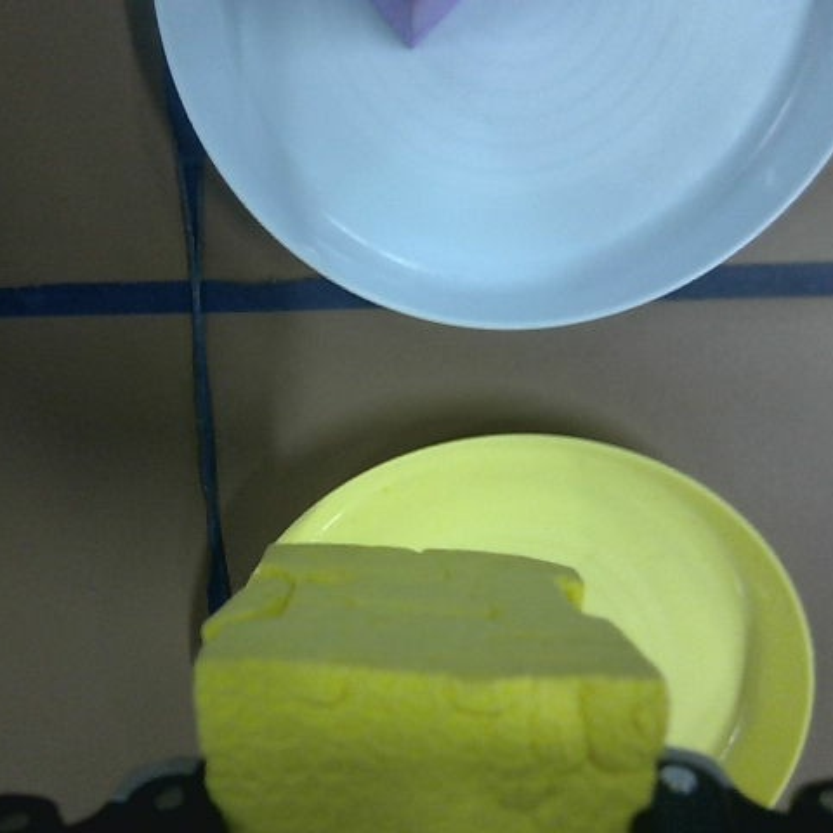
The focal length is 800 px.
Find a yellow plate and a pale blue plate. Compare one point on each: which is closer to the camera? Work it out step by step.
Yellow plate: at (656, 575), depth ≈ 26.3 cm
Pale blue plate: at (518, 172), depth ≈ 22.9 cm
Compare the depths: 22.9 < 26.3
Answer: pale blue plate
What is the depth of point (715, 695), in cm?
27.5
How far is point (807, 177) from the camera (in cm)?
21.4
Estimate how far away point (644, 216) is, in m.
0.230
